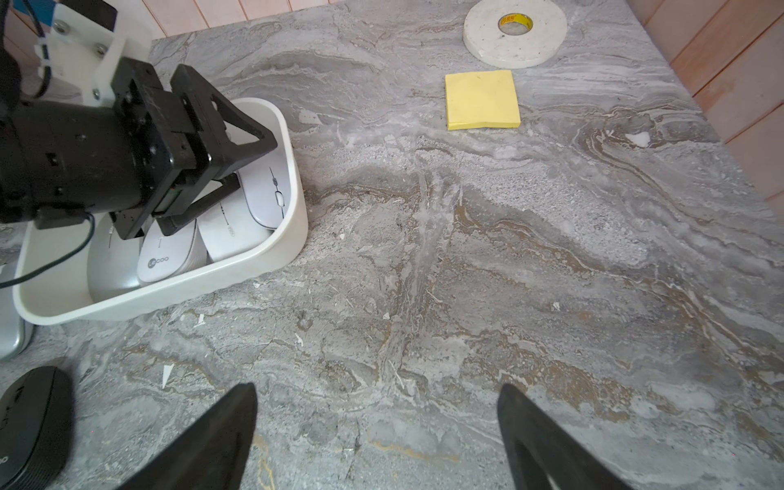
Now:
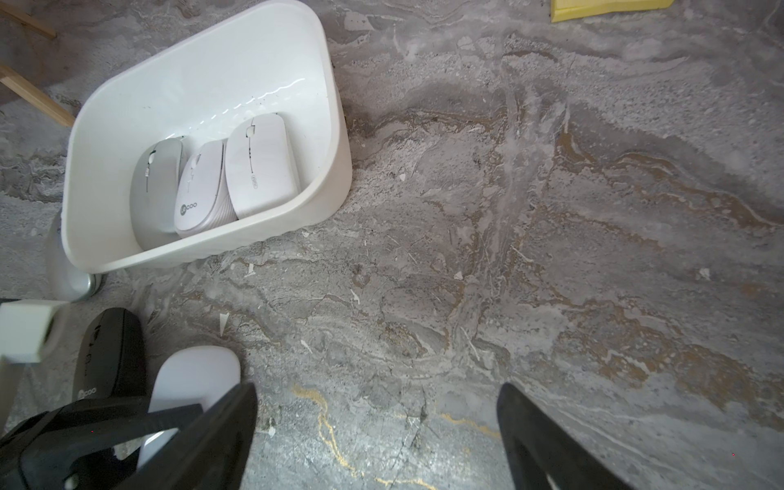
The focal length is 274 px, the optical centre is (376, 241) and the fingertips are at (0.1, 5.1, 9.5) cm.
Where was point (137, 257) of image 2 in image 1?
[94, 307]
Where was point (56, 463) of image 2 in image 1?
out of view
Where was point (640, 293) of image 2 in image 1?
[517, 323]
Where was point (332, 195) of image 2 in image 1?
[290, 245]
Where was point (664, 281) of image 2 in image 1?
[531, 313]
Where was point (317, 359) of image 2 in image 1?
[261, 402]
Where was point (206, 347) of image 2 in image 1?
[145, 401]
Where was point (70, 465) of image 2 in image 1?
out of view
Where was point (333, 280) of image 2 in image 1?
[280, 326]
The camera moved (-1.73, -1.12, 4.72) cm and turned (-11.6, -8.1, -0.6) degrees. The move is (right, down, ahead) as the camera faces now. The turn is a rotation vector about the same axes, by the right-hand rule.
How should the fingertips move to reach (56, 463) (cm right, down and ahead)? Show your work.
Match in image 1: out of view, so can't triangulate
Depth ≈ 14.4 cm
Right of the camera ≈ -16.8 cm
Down from the camera ≈ 11.0 cm
From the fingertips = (right, down, depth) − fingertips = (-16.8, 11.0, 14.4) − (0.1, 5.1, 9.5) = (-16.9, 5.9, 4.9) cm
Between the fingers? no
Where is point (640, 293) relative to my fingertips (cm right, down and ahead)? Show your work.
Match in image 1: (517, 323)
Lens distortion: small
With the camera's turn undone = (517, 323) rotated by (11.6, 8.1, 0.6) degrees = (562, 271)
Shift in x = 562 − 640 = -78 px
Pixels from centre = 562 − 376 = 186 px
Depth = (focal length × move right − pixels from centre × move ahead) / shift = (274 × (-1.73) − 186 × 4.72) / (-78) = (-474.02 − 877.92) / (-78) = -1351.94 / (-78) = 17.3 cm
Right of the camera ≈ 16.8 cm
Down from the camera ≈ 3.1 cm
From the fingertips = (right, down, depth) − fingertips = (16.8, 3.1, 17.3) − (0.1, 5.1, 9.5) = (16.7, -2.0, 7.8) cm
Between the fingers? no
